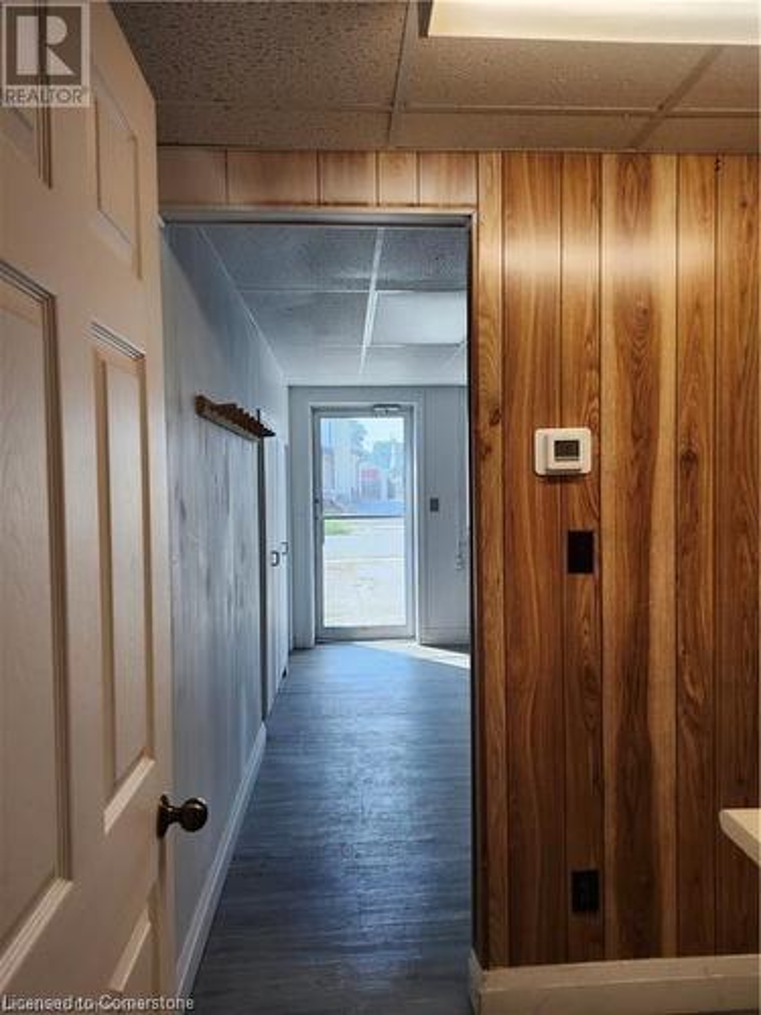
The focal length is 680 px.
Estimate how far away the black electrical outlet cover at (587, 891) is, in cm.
186.1
